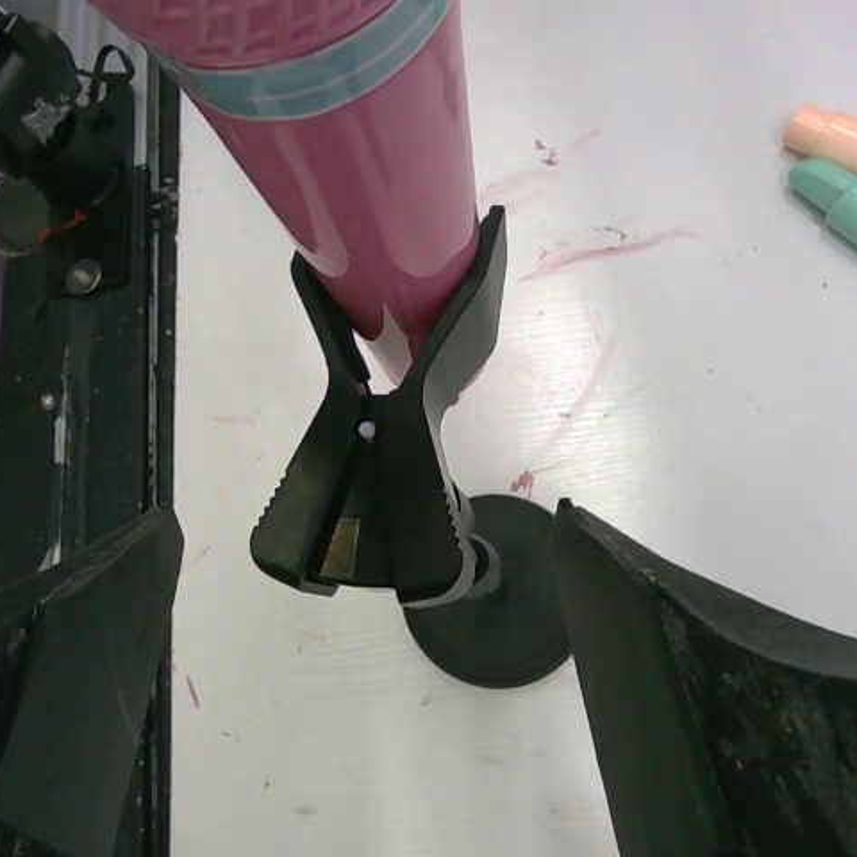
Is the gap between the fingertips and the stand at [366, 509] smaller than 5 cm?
yes

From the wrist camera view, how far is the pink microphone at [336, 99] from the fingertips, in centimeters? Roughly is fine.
9 cm

